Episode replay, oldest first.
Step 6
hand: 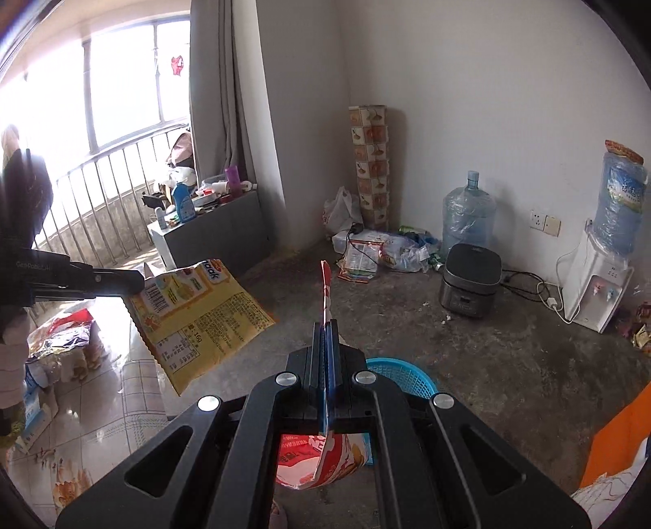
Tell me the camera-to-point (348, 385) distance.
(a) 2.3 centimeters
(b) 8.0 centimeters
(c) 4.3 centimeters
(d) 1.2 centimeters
b
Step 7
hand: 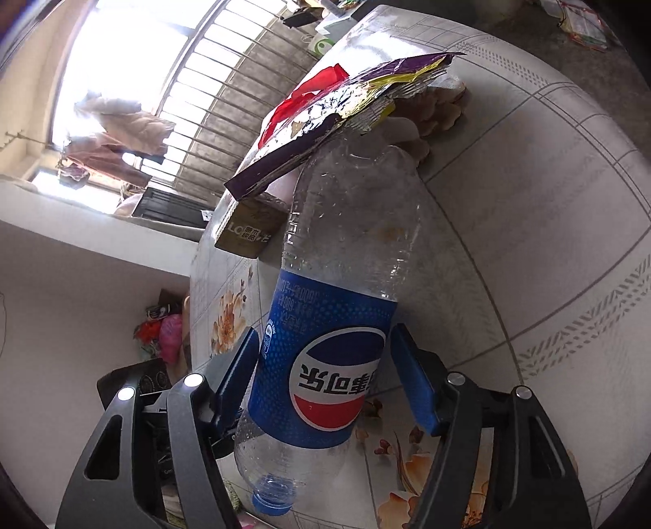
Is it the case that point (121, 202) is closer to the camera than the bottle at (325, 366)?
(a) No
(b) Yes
a
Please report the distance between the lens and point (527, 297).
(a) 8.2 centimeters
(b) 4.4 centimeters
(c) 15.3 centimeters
a
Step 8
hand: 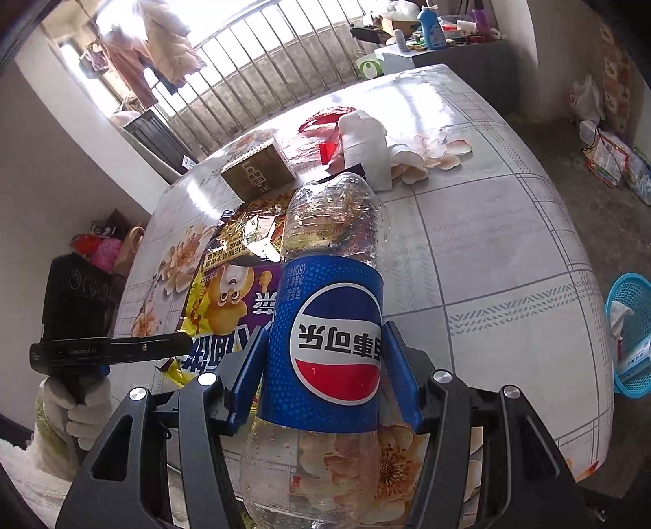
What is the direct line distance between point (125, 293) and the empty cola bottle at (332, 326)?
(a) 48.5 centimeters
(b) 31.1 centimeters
a
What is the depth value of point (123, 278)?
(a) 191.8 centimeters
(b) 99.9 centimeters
b
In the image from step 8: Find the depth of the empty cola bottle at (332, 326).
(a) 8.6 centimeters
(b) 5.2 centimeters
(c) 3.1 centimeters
a
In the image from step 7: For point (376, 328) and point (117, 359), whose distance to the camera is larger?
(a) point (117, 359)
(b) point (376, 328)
a
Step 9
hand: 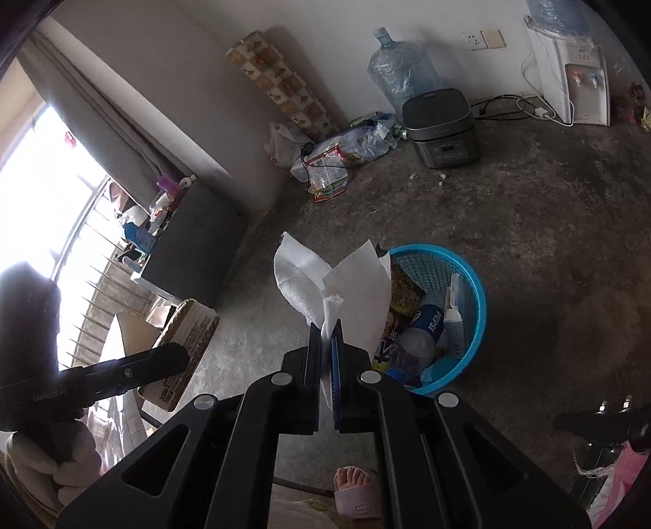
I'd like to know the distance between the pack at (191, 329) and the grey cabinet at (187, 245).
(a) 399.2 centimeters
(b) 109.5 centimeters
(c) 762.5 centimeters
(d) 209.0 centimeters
b
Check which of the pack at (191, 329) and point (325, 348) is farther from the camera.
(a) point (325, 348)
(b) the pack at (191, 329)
b
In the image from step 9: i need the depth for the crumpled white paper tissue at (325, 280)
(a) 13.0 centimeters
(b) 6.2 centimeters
a
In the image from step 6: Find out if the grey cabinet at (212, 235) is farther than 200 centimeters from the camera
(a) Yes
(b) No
b
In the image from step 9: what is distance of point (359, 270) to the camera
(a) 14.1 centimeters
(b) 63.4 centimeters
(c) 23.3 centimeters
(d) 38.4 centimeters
a
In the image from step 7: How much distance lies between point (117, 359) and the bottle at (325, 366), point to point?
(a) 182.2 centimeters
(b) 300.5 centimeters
a
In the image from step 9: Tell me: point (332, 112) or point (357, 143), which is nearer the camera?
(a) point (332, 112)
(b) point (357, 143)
b
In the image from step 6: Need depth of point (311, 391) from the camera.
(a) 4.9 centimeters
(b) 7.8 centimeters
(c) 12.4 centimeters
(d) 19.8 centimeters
b
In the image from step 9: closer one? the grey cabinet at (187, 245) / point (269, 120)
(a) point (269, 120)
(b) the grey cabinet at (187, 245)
b
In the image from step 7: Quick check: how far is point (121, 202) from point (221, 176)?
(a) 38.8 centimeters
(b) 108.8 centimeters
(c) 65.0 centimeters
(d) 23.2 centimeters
b
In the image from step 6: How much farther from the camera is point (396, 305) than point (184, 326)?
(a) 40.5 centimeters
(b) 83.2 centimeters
b
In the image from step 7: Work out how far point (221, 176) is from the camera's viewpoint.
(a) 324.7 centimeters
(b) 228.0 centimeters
b
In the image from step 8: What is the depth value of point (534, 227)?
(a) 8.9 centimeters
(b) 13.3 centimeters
b
